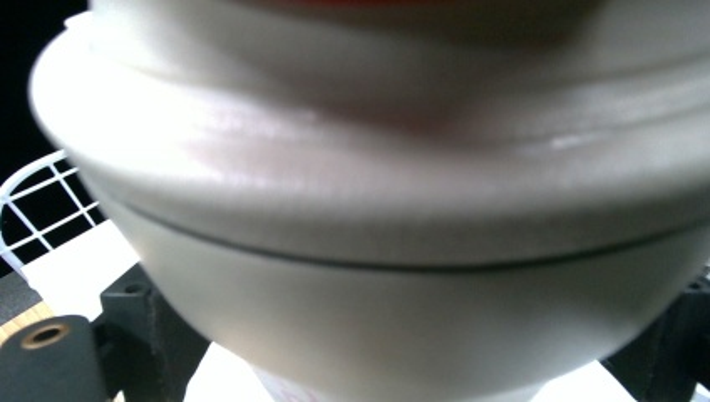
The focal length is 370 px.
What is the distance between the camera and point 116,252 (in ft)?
0.702

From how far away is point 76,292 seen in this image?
0.632ft

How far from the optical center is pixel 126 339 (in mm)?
68

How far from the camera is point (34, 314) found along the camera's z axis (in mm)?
416
